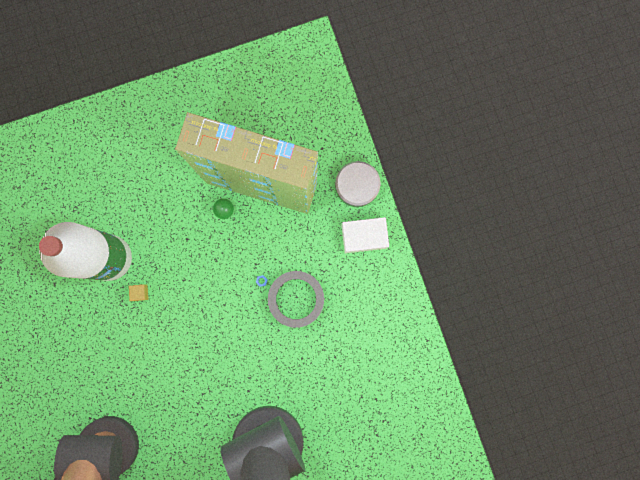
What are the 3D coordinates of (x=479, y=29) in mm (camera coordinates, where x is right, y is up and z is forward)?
(515, 680, 2313)

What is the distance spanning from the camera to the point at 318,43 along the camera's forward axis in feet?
4.620

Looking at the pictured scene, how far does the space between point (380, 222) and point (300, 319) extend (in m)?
0.235

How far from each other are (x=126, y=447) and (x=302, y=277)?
44.6 centimetres

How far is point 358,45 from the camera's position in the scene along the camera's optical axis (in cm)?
230.5

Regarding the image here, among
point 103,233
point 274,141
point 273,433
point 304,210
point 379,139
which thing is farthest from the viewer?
point 379,139

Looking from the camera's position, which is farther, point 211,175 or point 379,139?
point 379,139

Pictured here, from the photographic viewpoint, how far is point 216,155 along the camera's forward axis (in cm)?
106.3

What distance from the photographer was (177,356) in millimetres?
1356

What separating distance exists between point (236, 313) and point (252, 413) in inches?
7.42

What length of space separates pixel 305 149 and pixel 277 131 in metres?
0.342

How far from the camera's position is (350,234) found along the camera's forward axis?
1.324 metres

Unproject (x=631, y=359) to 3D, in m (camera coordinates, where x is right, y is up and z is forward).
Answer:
(0.971, -0.372, 2.231)

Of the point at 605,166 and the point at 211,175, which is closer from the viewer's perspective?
the point at 211,175

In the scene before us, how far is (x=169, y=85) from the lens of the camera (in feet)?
4.588

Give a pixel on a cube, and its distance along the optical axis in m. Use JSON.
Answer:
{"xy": [138, 292], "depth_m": 1.336}

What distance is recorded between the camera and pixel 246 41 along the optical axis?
7.553ft

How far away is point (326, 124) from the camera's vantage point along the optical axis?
139.5 cm
